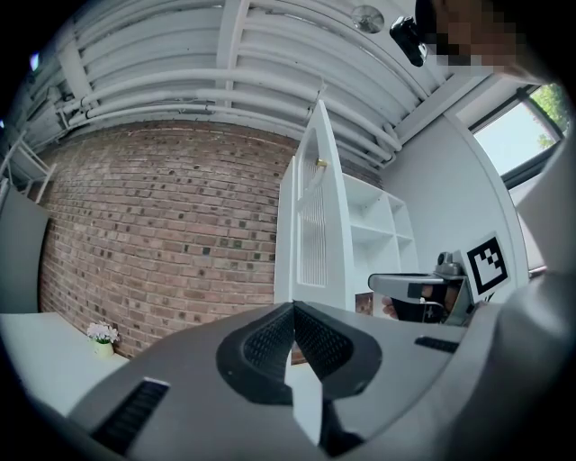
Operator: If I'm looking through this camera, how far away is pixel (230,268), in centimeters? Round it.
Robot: 67 cm
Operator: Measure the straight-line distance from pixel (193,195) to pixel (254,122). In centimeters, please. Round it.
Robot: 85 cm
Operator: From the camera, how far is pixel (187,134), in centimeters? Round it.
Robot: 79 cm
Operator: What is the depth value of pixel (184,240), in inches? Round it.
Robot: 24 in
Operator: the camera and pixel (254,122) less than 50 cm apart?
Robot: no
